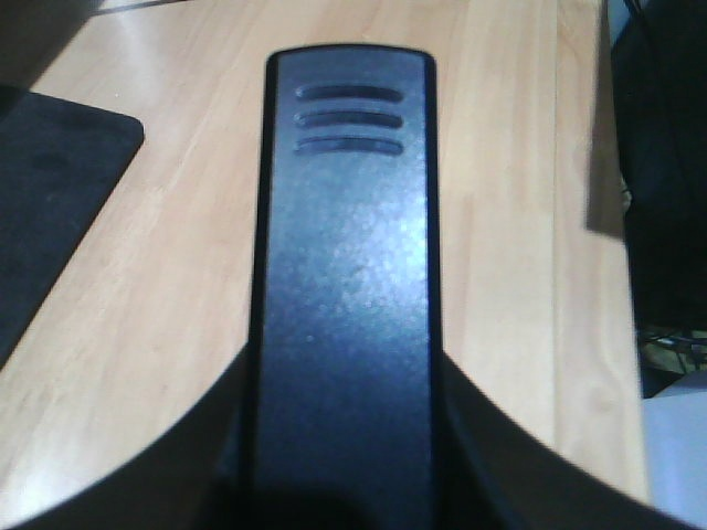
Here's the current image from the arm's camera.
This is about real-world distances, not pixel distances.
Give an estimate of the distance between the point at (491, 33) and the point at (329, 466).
41.8 centimeters
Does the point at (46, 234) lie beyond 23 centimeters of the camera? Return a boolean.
true
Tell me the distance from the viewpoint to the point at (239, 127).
35.9 centimeters
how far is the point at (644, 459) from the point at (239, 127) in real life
29.1 centimeters
